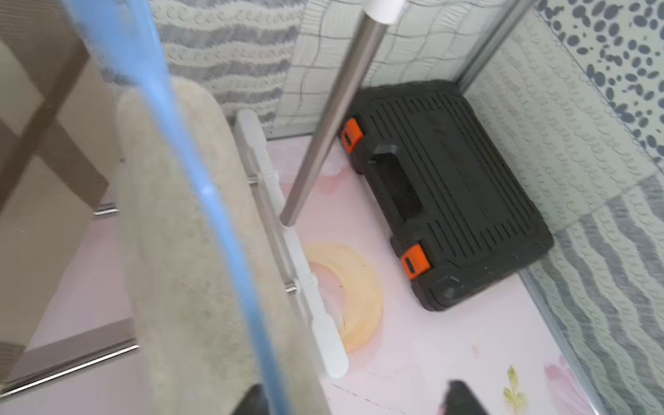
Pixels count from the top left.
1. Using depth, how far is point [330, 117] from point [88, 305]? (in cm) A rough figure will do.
35 cm.
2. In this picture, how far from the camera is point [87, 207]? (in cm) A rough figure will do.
40 cm.
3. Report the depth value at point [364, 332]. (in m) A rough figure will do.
0.55 m.
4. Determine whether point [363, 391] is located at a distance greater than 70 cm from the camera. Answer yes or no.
No.
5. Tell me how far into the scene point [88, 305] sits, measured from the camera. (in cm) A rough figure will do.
47 cm.
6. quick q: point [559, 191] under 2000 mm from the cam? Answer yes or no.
Yes.
